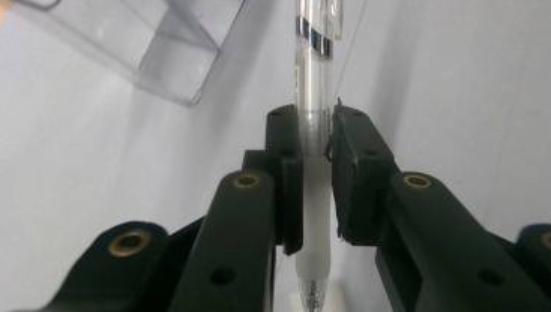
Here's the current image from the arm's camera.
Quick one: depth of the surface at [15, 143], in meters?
0.258 m

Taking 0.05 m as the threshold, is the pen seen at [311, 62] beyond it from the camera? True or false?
true

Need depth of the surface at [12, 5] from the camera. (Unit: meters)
0.296 m

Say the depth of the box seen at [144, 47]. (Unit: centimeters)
24.1 cm

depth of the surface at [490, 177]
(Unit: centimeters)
15.8 cm

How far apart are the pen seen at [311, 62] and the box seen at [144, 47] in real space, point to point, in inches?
7.5 in

